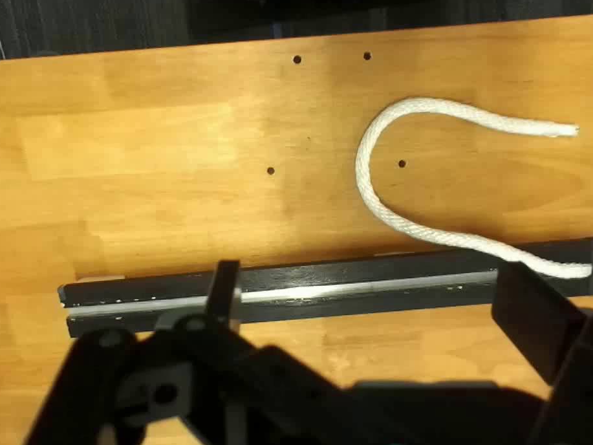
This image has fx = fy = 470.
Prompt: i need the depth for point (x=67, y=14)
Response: 1.400 meters

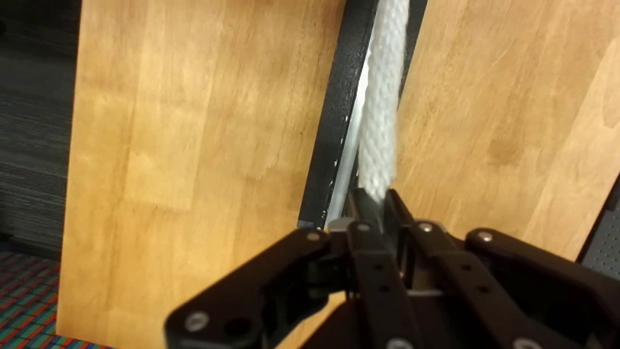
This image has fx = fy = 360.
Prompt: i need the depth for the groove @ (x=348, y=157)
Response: 0.336 meters

